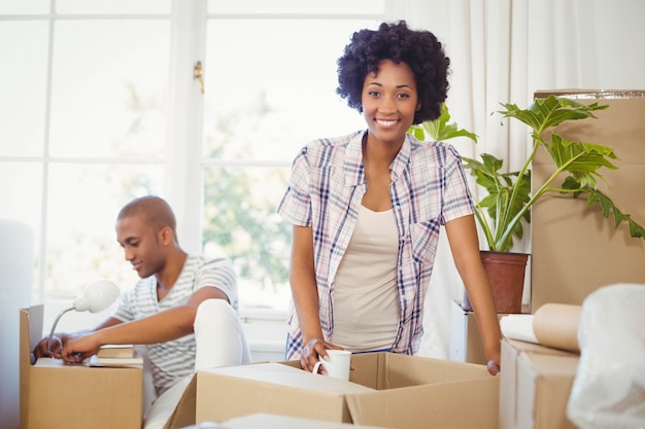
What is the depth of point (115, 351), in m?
1.774
